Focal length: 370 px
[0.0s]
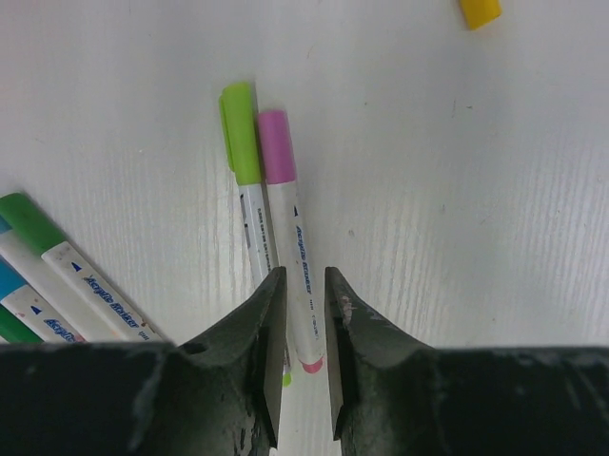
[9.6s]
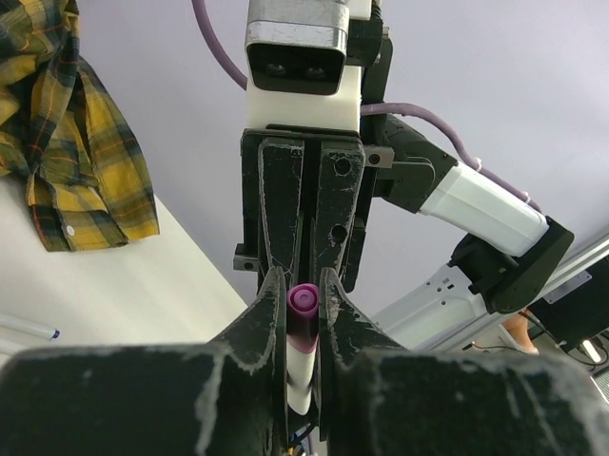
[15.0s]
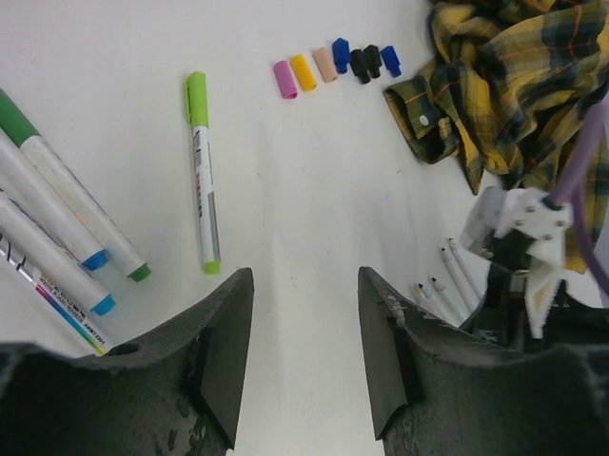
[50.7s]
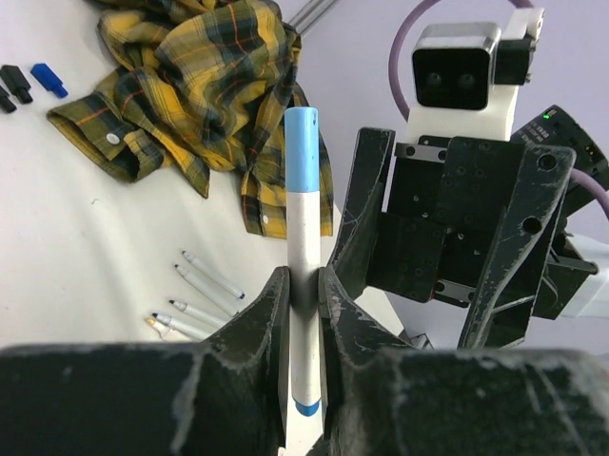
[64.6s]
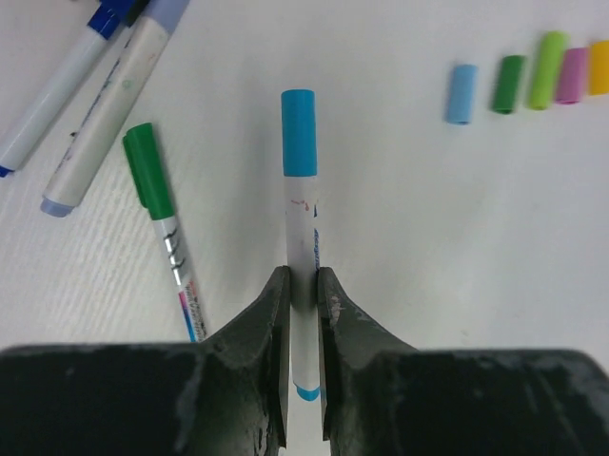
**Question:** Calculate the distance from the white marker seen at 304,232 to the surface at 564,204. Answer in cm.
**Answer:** About 19.3 cm.

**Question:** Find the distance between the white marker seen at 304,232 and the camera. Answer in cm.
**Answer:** That's 13.7 cm.

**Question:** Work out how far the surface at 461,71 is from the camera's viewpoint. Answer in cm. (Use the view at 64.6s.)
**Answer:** Estimated at 19.8 cm.

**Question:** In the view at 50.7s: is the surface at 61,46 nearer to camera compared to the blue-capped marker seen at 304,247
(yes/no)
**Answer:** No

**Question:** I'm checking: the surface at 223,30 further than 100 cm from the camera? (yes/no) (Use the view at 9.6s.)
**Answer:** No

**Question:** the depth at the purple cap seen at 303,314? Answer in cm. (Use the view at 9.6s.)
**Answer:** Around 12.1 cm.

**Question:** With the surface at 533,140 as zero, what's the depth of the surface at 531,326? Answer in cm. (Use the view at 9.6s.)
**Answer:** Depth difference is 21.8 cm.

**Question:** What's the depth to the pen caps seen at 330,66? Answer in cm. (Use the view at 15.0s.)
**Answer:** Roughly 34.5 cm from the viewpoint.

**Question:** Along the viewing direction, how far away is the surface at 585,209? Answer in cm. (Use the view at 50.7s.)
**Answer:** Approximately 60.0 cm.

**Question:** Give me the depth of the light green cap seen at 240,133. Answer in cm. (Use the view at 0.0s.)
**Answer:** 15.6 cm from the camera.

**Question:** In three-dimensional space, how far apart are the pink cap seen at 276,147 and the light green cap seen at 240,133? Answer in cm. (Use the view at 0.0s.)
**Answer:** I get 1.6 cm.

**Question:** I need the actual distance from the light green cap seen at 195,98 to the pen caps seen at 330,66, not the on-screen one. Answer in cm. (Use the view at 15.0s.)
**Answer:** 14.8 cm

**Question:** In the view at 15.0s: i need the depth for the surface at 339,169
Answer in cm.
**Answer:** About 33.1 cm.

